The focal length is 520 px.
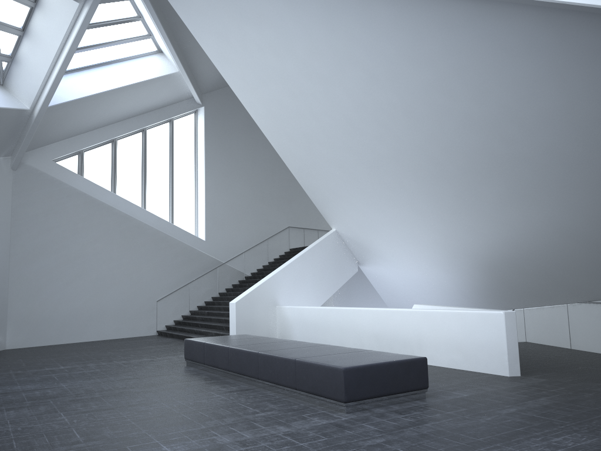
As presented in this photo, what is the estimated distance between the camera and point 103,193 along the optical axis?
18733mm

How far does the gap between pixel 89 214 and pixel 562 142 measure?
1528cm

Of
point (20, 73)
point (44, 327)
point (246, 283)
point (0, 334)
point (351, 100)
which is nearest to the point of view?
point (351, 100)

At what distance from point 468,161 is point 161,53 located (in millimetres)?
13570

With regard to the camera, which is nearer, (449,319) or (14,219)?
(449,319)

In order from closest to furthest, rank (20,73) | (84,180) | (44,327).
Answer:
(20,73) < (44,327) < (84,180)

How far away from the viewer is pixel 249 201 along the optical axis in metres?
24.0

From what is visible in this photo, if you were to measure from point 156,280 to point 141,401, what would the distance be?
12.7 meters

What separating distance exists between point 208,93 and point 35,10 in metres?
9.75

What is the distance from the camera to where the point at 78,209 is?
18.0m

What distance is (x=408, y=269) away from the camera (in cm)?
1751

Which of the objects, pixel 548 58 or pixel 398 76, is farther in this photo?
pixel 398 76

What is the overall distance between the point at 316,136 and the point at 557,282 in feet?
22.8

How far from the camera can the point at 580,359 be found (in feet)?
34.9

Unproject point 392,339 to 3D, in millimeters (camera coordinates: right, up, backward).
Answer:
(1994, -2465, -11298)

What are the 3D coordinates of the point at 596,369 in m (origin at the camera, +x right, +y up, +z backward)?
(5.30, -2.58, -9.32)

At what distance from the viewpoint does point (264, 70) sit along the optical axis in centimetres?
1298

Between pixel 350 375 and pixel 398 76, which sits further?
pixel 398 76

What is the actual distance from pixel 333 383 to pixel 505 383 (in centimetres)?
319

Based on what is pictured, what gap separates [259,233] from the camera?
24345 millimetres

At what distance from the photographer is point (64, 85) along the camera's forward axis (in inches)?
649

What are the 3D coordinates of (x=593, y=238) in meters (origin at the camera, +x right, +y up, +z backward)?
(5.51, -0.24, -9.79)

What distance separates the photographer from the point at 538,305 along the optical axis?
1341 centimetres
